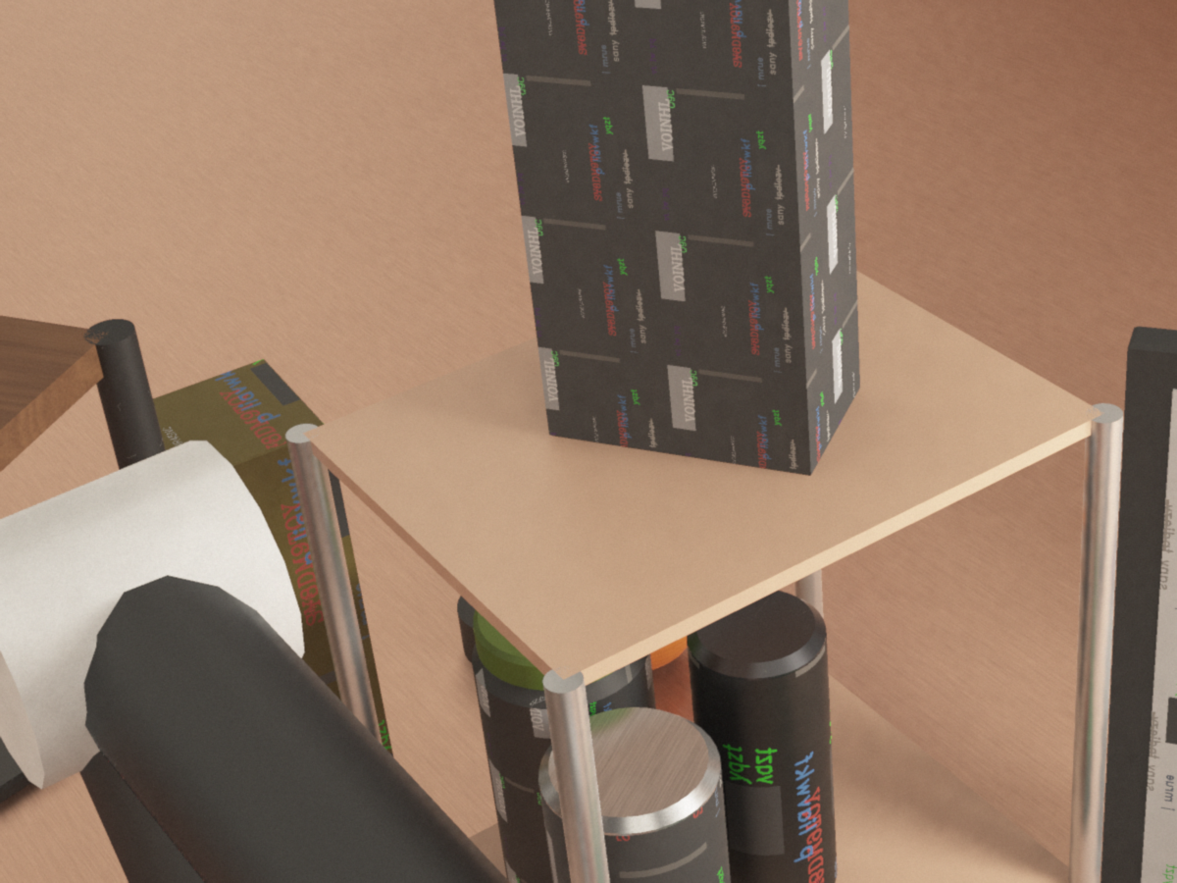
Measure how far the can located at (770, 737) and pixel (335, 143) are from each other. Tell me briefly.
approx 33 in
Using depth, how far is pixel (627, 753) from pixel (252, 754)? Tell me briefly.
Just about 13 in.
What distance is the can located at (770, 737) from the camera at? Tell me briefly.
About 32 in from the camera.
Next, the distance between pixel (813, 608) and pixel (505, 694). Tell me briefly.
Around 5 in, point to point.
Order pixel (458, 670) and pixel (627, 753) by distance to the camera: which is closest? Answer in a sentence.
Pixel (627, 753) is nearer.
